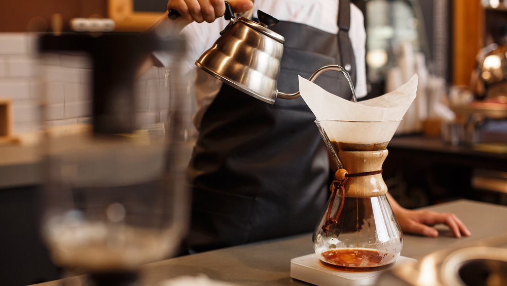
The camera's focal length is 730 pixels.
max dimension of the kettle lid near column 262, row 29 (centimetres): 8
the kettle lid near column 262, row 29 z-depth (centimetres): 111
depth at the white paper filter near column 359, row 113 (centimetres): 105
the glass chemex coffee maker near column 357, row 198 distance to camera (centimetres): 109
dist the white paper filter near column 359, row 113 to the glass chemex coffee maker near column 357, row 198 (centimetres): 13
